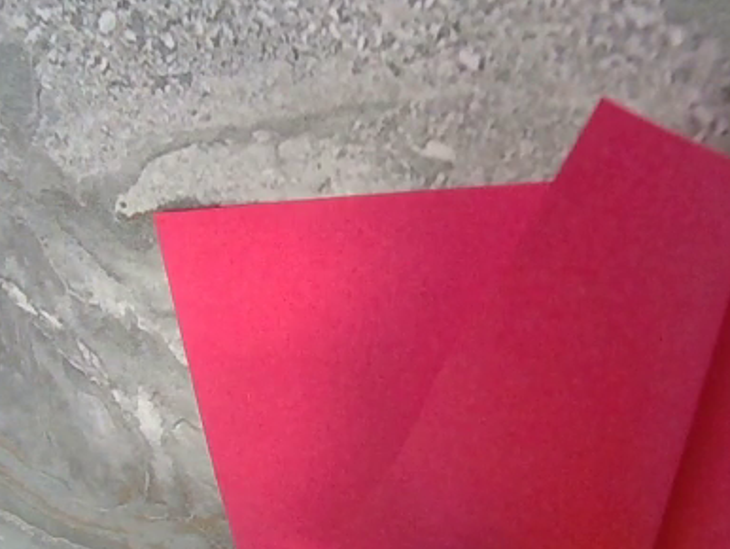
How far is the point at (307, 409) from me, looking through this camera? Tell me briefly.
Along the camera's viewing axis, the point at (307, 409) is 9.9 cm out.
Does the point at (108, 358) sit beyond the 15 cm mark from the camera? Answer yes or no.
No.
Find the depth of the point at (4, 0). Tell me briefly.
The distance from the camera to the point at (4, 0) is 10.7 cm.
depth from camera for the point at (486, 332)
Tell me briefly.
The range from the camera to the point at (486, 332) is 8.1 cm.
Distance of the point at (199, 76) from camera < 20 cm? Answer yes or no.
Yes.
